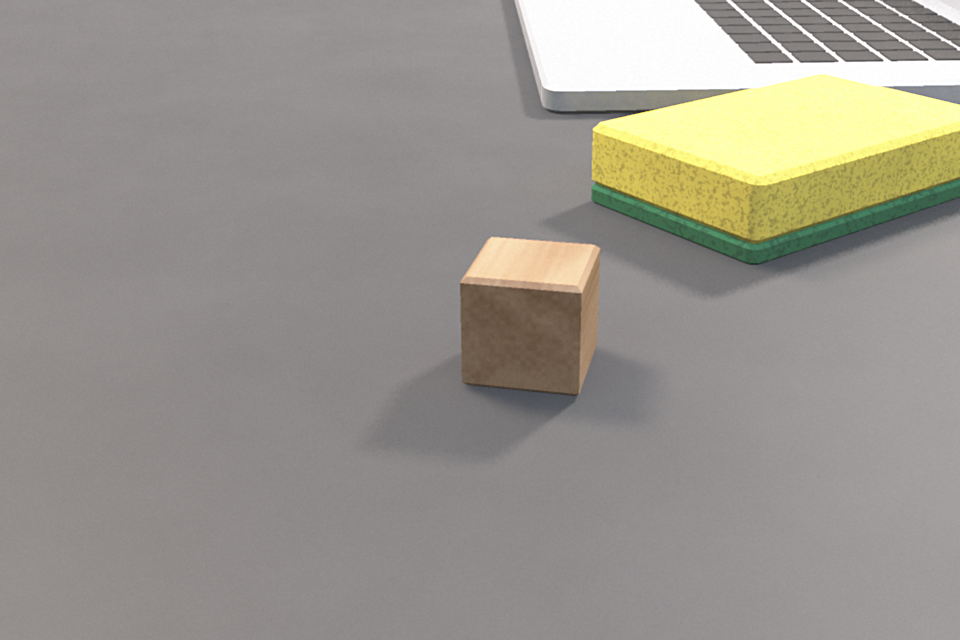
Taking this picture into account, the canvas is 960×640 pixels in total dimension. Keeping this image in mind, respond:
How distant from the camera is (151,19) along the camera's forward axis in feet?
2.239

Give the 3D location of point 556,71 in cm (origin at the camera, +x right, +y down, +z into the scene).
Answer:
(3.1, -10.2, 51.3)

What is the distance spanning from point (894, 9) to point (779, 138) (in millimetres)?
295

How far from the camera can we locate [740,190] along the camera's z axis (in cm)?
34.5

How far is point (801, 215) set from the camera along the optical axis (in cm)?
35.4

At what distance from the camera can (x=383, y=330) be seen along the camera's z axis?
0.315m

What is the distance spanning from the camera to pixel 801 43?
55.1 centimetres

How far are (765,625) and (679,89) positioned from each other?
31.9 centimetres

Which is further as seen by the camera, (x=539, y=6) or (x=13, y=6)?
(x=13, y=6)

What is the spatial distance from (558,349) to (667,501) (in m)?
0.049

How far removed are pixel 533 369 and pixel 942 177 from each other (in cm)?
18.1

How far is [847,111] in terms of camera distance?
400 millimetres

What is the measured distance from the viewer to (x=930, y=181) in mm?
387

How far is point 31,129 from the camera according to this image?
1.593 ft

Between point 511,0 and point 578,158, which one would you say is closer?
point 578,158

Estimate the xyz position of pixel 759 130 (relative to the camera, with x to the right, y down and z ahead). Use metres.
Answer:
(0.086, -0.058, 0.381)

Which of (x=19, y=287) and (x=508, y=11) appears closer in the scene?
(x=19, y=287)
